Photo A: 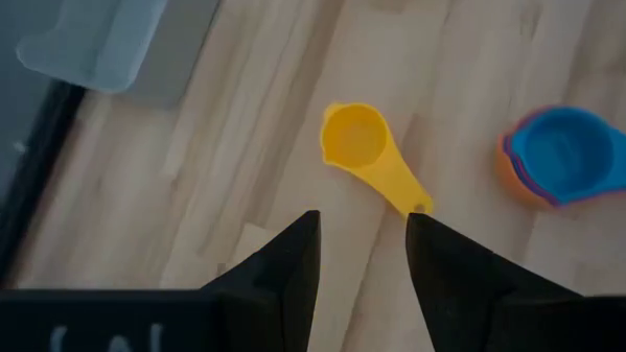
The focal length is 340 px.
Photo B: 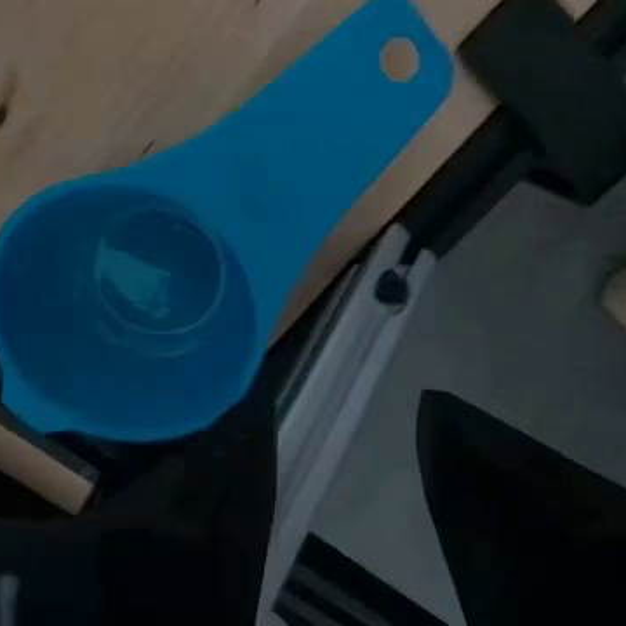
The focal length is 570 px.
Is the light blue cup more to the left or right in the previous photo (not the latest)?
right

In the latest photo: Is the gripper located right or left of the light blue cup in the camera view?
right

